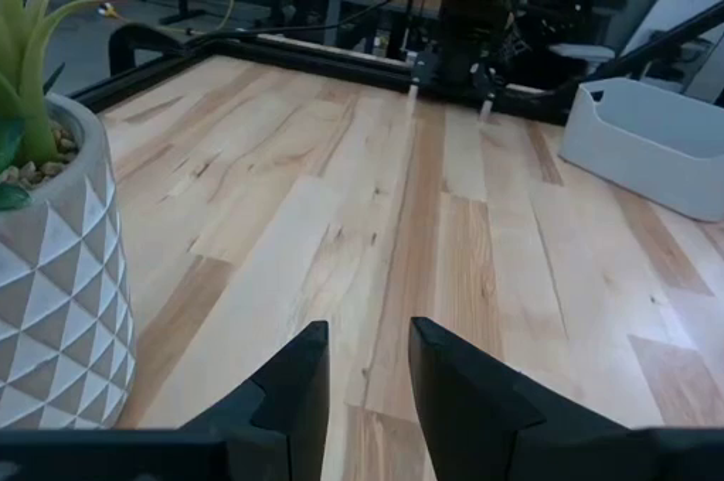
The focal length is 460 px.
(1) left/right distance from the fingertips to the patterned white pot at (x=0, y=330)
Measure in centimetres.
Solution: Looks like 10.2cm to the left.
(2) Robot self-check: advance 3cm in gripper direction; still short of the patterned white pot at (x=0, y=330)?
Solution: no
